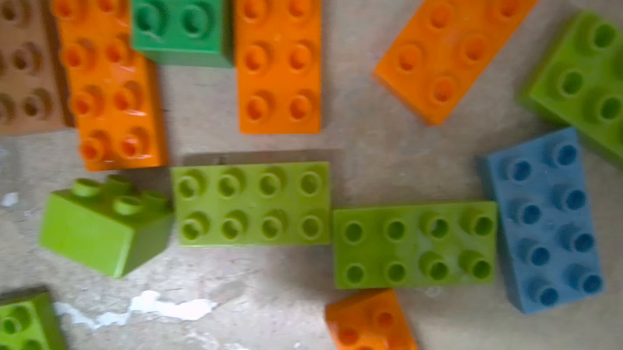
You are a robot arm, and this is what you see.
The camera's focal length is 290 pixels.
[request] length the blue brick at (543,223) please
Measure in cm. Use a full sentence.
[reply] Physically, the blue brick at (543,223) is about 6.1 cm in length.
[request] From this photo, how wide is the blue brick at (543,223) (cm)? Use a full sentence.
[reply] To grasp the blue brick at (543,223), the gripper must open about 3.3 cm.
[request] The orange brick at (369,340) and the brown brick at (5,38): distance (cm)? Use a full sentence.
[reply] The brown brick at (5,38) lies at a distance from the orange brick at (369,340) of about 18.5 cm.
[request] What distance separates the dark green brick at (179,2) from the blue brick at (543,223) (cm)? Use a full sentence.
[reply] The distance of the dark green brick at (179,2) from the blue brick at (543,223) is about 15.3 cm.
